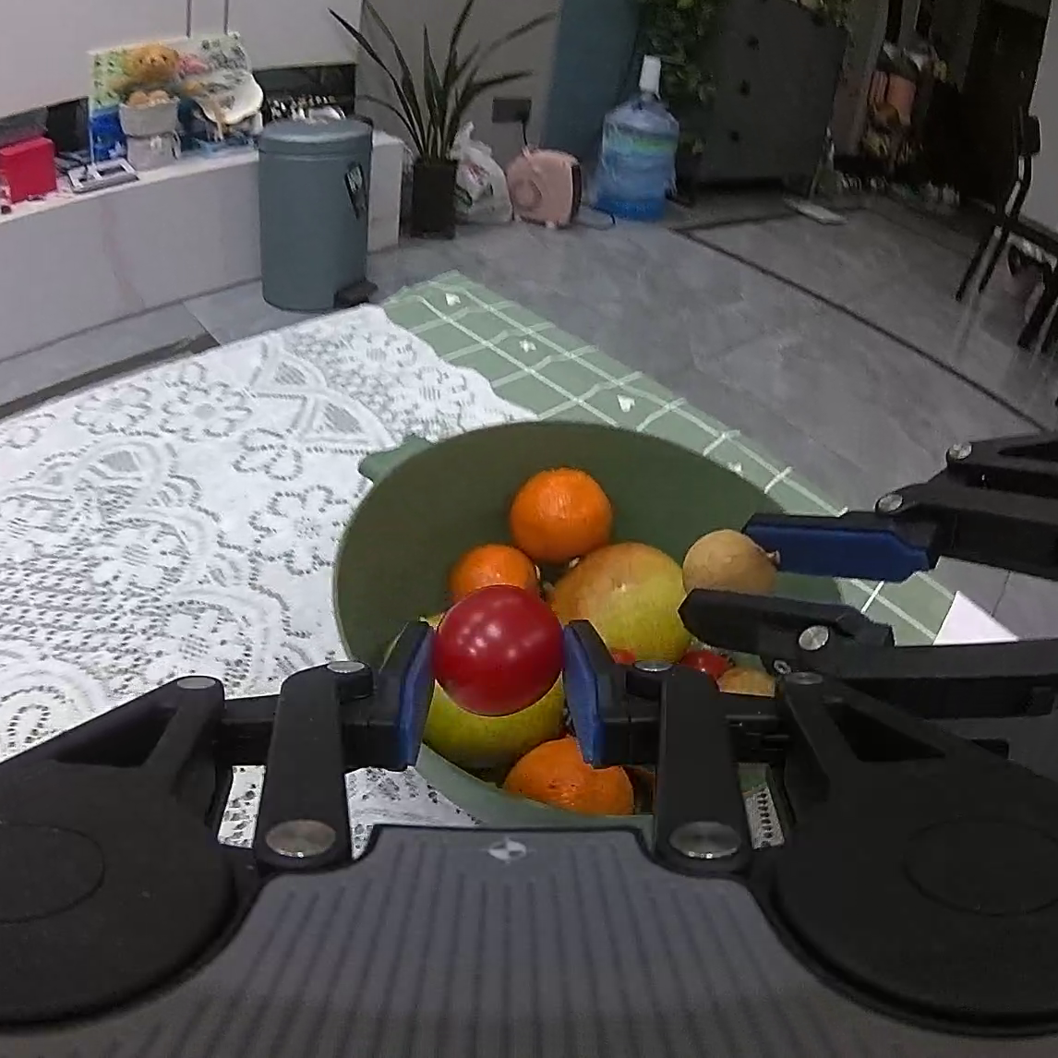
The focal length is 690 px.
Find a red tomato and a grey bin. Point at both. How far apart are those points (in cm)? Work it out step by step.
Red tomato: at (499, 647), depth ≈ 14.2 cm
Grey bin: at (315, 163), depth ≈ 125.5 cm
Gap in the image plane ≈ 76.7 cm
Depth gap = 125.5 − 14.2 = 111.3 cm
Distance = √(gap in the image plane² + depth gap²) = √(76.7² + 111.3²) = 135.2 cm
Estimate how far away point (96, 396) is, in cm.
43.8
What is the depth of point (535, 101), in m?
2.15
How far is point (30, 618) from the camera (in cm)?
28.6
